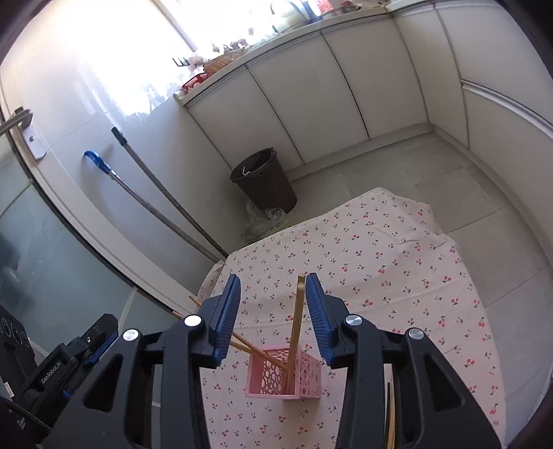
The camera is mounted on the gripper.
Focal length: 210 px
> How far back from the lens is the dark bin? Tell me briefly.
The depth is 96.7 centimeters.
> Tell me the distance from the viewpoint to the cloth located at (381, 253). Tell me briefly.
37.1 centimeters.
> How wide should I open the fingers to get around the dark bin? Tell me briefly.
About 21.1 centimeters, judging by the image.
